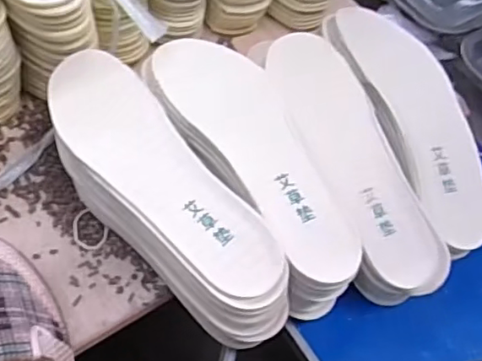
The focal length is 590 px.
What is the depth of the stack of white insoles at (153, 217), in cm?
46.9
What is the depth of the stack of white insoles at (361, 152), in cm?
53.8
